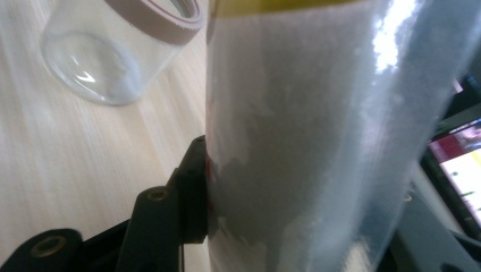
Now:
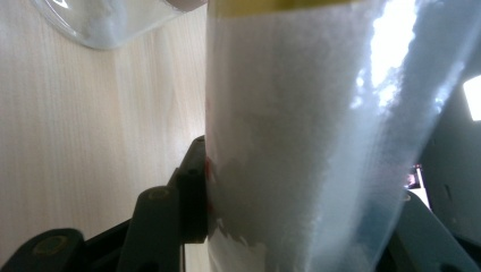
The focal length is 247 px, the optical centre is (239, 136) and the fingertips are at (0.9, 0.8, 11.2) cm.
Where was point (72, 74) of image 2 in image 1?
[107, 132]
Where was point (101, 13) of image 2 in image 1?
[118, 74]
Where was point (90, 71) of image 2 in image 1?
[122, 125]
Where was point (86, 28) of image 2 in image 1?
[109, 90]
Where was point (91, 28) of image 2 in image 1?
[113, 89]
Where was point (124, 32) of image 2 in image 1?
[140, 82]
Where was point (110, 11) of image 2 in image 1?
[125, 70]
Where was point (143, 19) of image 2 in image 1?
[152, 65]
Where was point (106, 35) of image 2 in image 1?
[126, 90]
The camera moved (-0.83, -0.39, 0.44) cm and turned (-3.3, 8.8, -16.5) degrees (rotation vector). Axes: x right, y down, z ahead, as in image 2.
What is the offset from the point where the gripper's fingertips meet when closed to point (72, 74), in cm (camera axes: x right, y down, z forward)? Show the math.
Match in image 1: (107, 132)
Lens distortion: small, but the parallax is too slight for a reliable depth
Estimated depth ≈ 15.8 cm
Right of the camera ≈ -10.8 cm
Down from the camera ≈ -4.1 cm
From the fingertips = (right, down, depth) - fingertips = (-10.8, -4.1, 15.8) - (0.9, 0.8, 11.2) = (-11.7, -4.9, 4.6) cm
Between the fingers? no
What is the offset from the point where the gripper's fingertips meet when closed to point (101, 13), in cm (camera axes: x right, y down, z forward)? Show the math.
Match in image 1: (118, 74)
Lens distortion: small
Without the rotation = (118, 74) rotated by (3.3, -8.8, 16.5) degrees = (92, 11)
Disparity in x = 92 - 101 = -9 px, too small to triangulate
Estimated depth ≈ 14.9 cm
Right of the camera ≈ -8.4 cm
Down from the camera ≈ -7.6 cm
From the fingertips = (right, down, depth) - fingertips = (-8.4, -7.6, 14.9) - (0.9, 0.8, 11.2) = (-9.3, -8.4, 3.7) cm
Between the fingers? no
